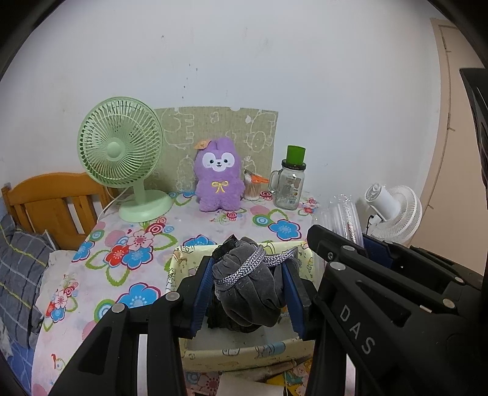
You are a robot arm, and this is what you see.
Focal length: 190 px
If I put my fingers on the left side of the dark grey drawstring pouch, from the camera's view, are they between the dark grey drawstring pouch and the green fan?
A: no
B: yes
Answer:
B
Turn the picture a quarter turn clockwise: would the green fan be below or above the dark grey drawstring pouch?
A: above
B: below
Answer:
A
